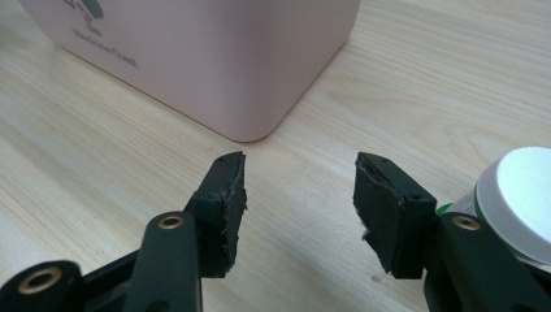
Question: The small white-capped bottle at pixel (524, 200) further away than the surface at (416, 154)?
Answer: nope

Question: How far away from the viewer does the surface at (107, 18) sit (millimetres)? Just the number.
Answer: 143

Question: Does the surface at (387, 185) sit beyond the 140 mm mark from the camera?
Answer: nope

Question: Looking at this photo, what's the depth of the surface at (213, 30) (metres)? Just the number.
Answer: 0.108

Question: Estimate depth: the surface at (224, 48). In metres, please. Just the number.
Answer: 0.115

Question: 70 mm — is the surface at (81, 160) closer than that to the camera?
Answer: nope

